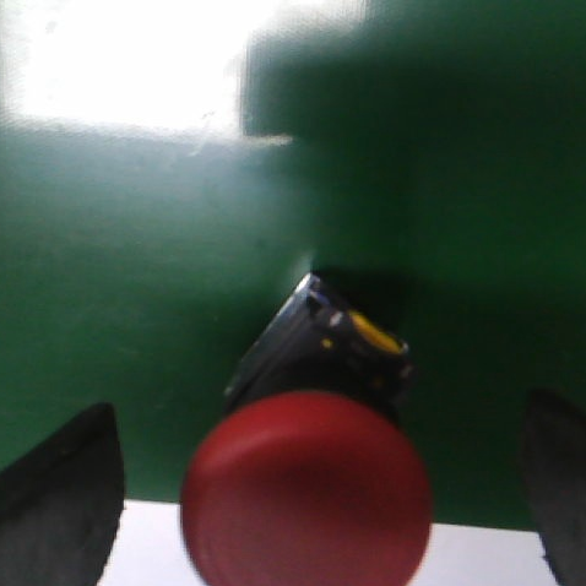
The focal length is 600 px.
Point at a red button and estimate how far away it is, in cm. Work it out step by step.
Position in the image: (304, 495)
Edge pixels: (183, 490), (429, 490)
Span in the image = 429 − 183 = 246 px
Real span ≈ 4.1 cm
Depth = focal length × real span ÷ span in the image = 600 × 4.1 ÷ 246 = 10.0 cm
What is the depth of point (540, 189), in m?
0.152
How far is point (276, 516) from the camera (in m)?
0.096
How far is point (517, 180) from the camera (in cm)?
15.2
